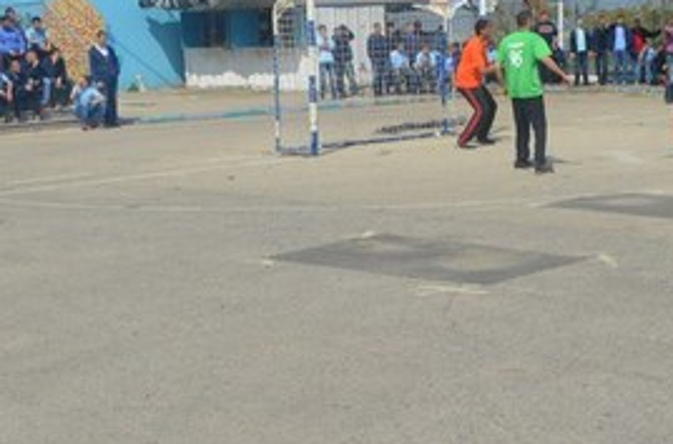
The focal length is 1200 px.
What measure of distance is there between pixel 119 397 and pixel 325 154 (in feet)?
39.5

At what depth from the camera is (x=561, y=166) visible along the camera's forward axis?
14.7m

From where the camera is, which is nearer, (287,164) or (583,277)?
(583,277)

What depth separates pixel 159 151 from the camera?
19563 mm

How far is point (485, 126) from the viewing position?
1807 cm

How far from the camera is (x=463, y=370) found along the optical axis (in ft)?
20.1

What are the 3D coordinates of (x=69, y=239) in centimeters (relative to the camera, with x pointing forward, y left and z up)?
(1098, 237, -16)

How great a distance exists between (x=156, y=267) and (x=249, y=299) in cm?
161

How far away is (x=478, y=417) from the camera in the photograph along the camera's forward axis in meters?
5.40

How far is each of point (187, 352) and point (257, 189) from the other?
731 cm

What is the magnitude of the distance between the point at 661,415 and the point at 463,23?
19.5 m

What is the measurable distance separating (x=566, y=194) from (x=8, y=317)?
624cm

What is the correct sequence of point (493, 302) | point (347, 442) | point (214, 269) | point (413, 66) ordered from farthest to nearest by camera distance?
1. point (413, 66)
2. point (214, 269)
3. point (493, 302)
4. point (347, 442)

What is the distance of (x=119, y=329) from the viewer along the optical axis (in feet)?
24.6

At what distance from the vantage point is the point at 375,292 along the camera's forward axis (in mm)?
8071

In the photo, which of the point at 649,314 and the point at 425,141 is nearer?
the point at 649,314

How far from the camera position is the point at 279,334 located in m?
7.11

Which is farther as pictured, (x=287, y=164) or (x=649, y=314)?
(x=287, y=164)

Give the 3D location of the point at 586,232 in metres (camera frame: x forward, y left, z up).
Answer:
(9.93, -2.09, -0.08)

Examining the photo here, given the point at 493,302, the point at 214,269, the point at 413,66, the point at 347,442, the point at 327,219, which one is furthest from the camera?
the point at 413,66

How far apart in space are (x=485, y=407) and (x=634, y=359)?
3.42 feet

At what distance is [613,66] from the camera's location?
3368cm

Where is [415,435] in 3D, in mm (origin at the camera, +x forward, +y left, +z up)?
(5232, -346, -932)
